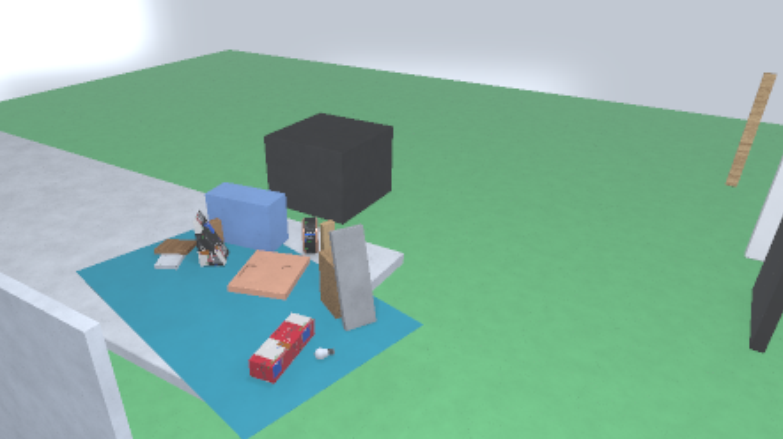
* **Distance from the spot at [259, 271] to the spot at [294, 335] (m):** 0.27 m
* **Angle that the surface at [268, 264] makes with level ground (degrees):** 0 deg
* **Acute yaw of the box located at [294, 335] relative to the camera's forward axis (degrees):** 20 deg
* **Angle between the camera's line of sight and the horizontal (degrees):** 27 deg
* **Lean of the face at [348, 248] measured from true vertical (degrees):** 17 deg
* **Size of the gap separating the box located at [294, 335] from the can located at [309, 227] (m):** 0.25 m
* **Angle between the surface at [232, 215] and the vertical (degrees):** 0 deg
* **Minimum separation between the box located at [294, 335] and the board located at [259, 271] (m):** 0.10 m
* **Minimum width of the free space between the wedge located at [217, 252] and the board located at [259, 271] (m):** 0.05 m
